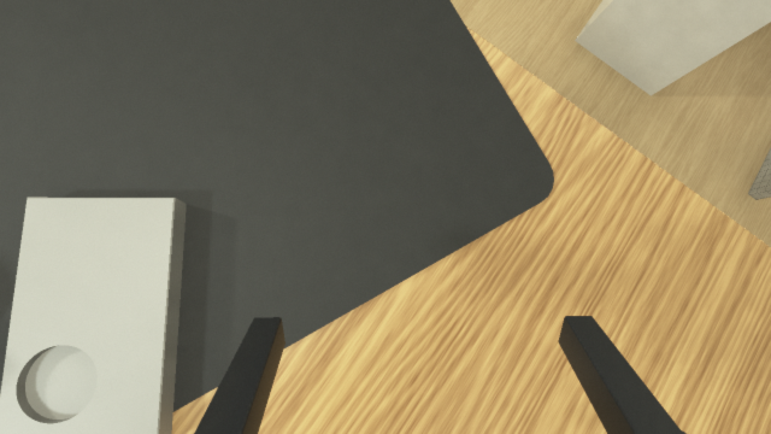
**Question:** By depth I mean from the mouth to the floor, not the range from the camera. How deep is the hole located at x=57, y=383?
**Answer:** 4 mm.

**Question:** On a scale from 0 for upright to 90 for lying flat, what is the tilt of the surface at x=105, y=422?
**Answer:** 90°.

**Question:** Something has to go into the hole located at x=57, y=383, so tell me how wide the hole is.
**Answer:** 28 mm.

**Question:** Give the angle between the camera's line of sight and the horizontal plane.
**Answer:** 78°.

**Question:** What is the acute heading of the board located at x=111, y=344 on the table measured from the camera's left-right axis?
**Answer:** 88°.

